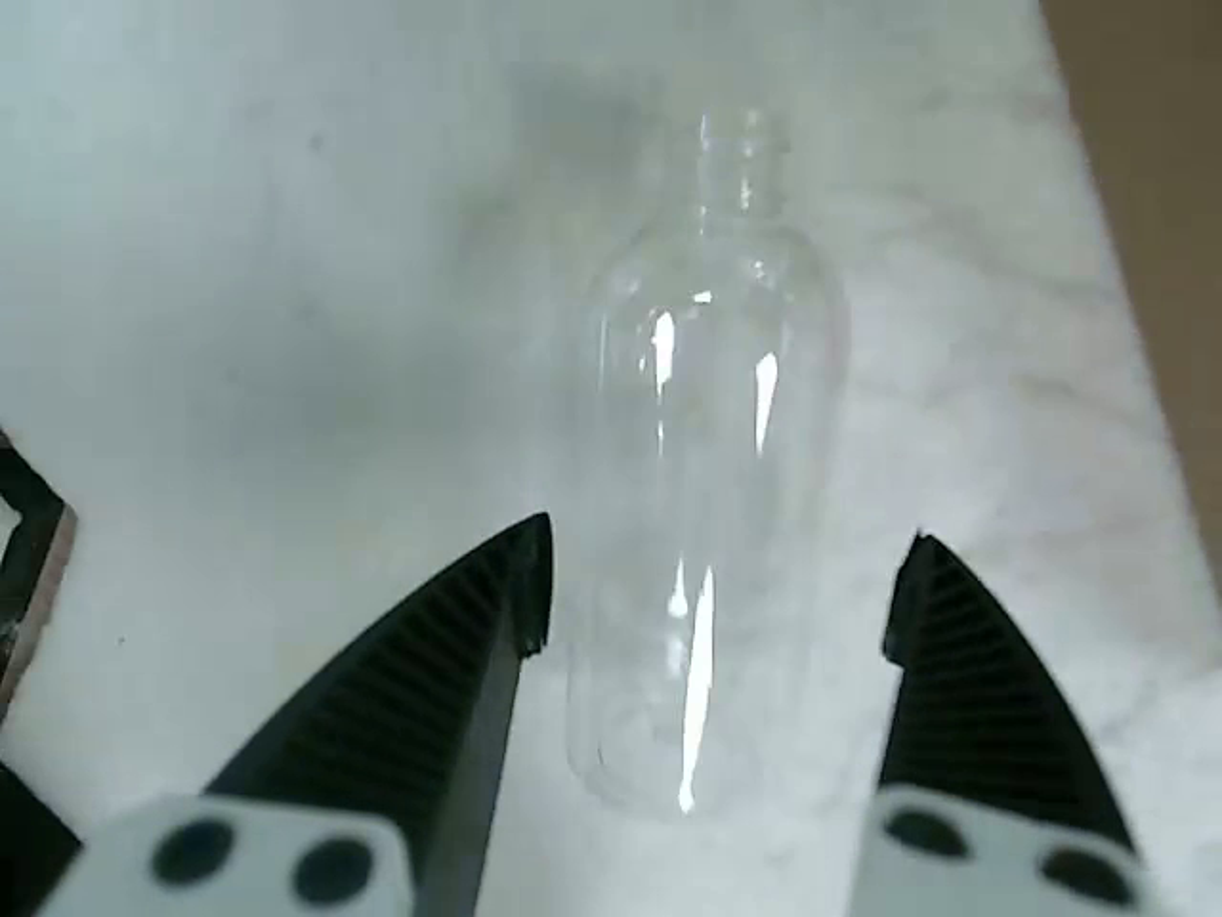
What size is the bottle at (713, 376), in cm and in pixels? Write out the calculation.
Real size ~ 14.2 cm
Edges: (671, 814), (739, 110)
Size in the image = sqrt((739 - 671)**2 + (814 - 110)**2) = 707 px
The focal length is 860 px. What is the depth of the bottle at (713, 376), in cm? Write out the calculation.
Depth = focal length * real size / size in the image = 860 * 14.2 / 707 = 17.3 cm
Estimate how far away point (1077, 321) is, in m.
0.17
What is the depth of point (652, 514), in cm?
16.8
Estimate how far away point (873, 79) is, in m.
0.15
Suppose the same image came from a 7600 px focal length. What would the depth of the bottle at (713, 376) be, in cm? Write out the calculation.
Depth = focal length * real size / size in the image = 7600 * 14.2 / 707 = 152.6 cm
